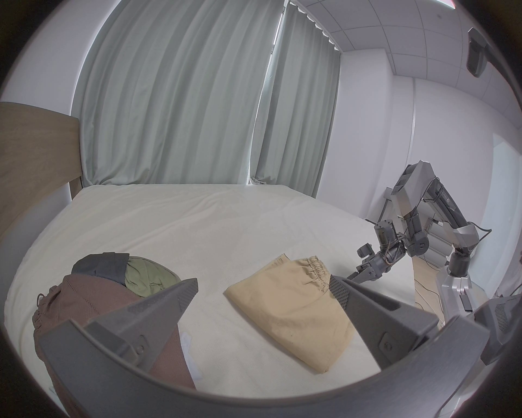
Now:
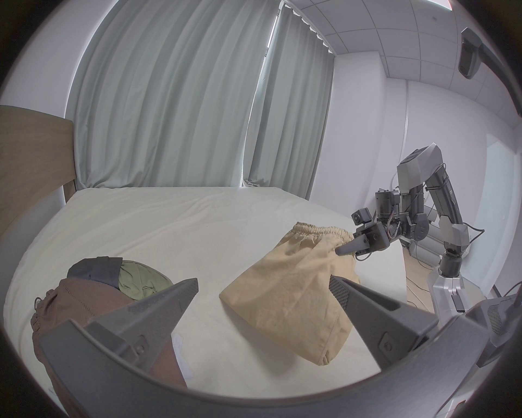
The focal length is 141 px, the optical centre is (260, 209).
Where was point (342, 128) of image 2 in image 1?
[349, 125]
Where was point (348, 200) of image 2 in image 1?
[356, 198]
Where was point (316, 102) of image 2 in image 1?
[323, 99]
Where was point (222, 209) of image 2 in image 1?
[230, 206]
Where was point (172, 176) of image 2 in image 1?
[179, 173]
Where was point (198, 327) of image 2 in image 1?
[207, 325]
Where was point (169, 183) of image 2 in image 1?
[176, 180]
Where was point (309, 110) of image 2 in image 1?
[316, 107]
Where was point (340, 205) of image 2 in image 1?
[347, 203]
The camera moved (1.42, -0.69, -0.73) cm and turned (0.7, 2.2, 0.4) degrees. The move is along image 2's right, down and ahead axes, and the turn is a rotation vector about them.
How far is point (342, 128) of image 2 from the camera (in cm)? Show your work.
Same point in image 1: (349, 125)
Lens distortion: too large to triangulate
Depth by eye: about 177.3 cm
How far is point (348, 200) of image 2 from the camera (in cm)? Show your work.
Same point in image 1: (356, 198)
Lens distortion: too large to triangulate
Depth by eye: about 191.7 cm
